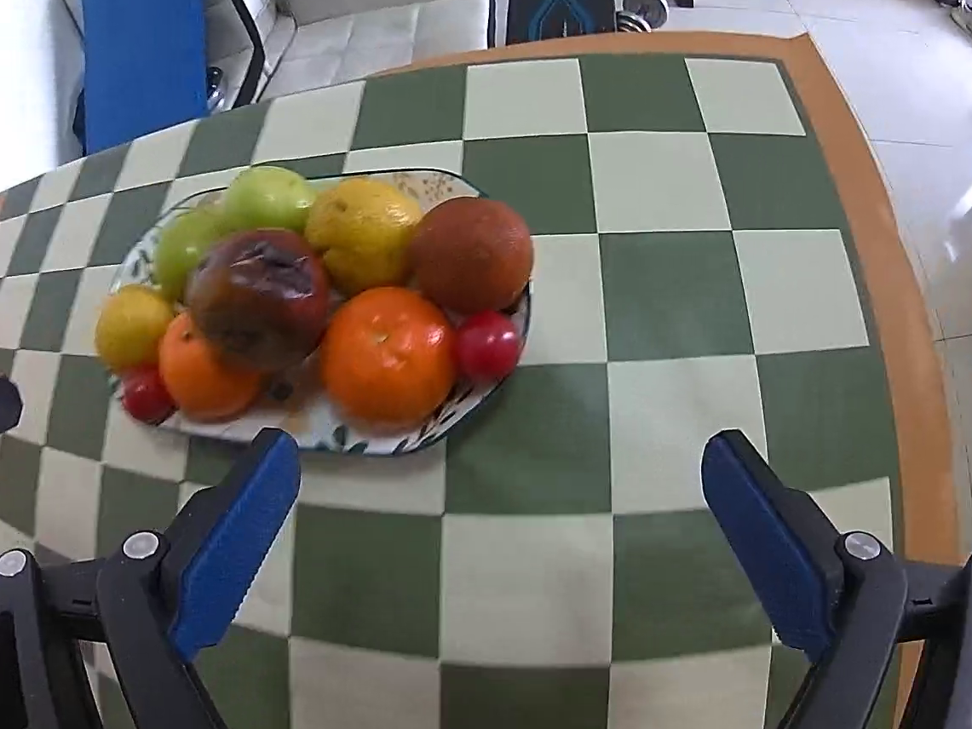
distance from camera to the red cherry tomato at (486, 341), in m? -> 0.223 meters
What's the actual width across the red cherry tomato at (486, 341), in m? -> 0.029 meters
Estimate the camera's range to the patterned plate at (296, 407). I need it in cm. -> 25.7 centimeters
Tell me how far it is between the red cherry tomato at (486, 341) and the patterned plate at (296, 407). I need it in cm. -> 11.3 centimeters
